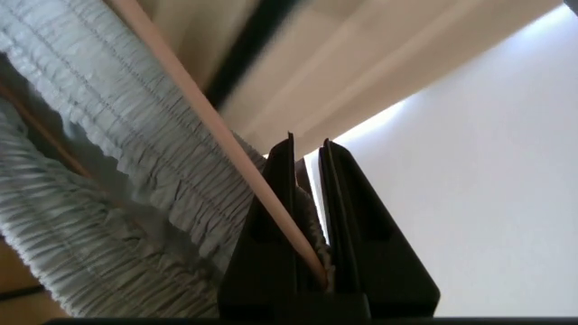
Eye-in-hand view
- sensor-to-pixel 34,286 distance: 75.8 cm
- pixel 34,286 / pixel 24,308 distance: 5.1 cm
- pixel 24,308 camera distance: 74.1 cm
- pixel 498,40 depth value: 77.9 cm
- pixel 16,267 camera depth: 74.0 cm
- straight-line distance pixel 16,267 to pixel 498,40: 139.3 cm
